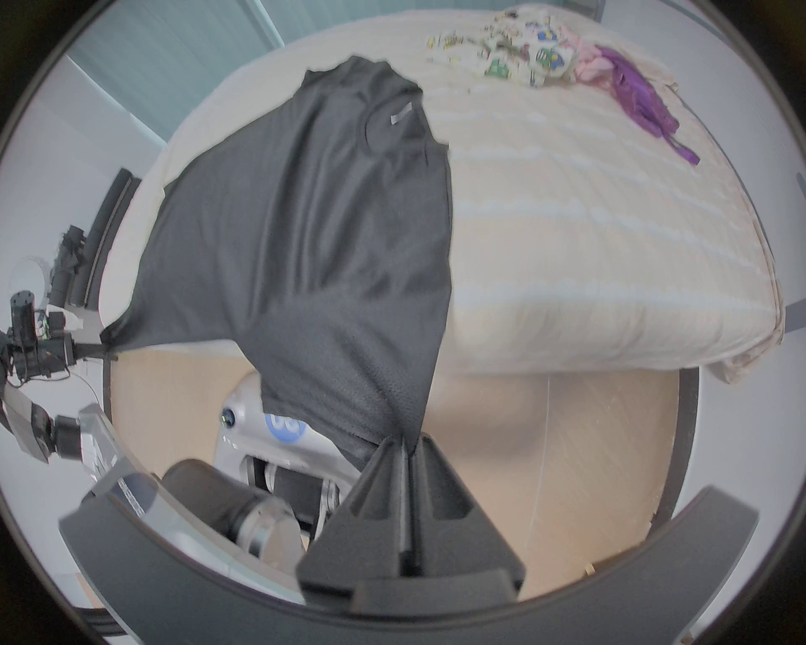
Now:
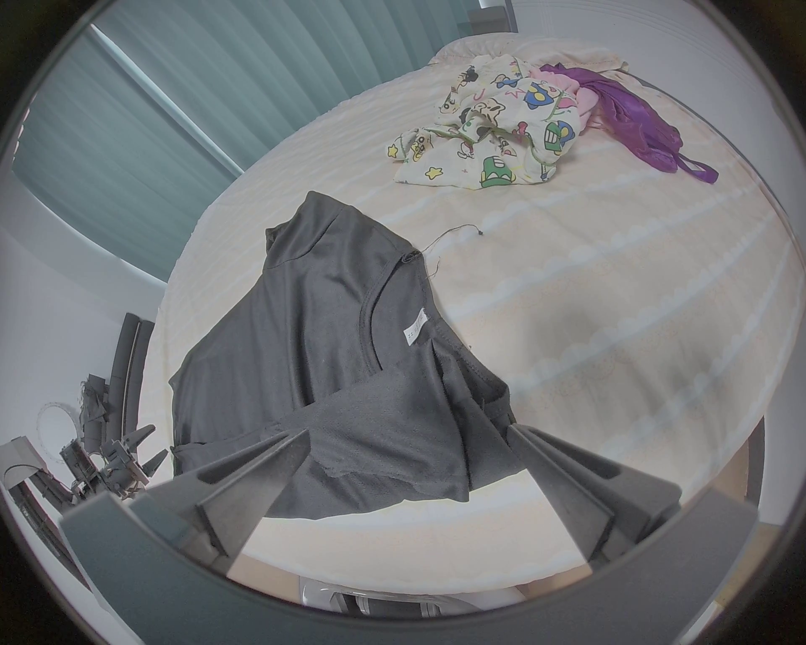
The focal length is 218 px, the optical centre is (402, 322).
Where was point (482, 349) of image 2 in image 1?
[441, 135]
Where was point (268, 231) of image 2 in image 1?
[308, 71]
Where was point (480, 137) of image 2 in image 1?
[497, 49]
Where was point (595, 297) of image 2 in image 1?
[536, 135]
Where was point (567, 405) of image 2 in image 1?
[492, 172]
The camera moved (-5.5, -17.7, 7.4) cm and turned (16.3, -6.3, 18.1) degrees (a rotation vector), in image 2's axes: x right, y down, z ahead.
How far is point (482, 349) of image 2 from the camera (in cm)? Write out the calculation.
Match in image 1: (441, 135)
Lens distortion: too large to triangulate
Estimated depth ≈ 17.2 cm
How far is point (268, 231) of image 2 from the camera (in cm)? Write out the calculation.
Match in image 1: (308, 71)
Lens distortion: too large to triangulate
Estimated depth ≈ 32.7 cm
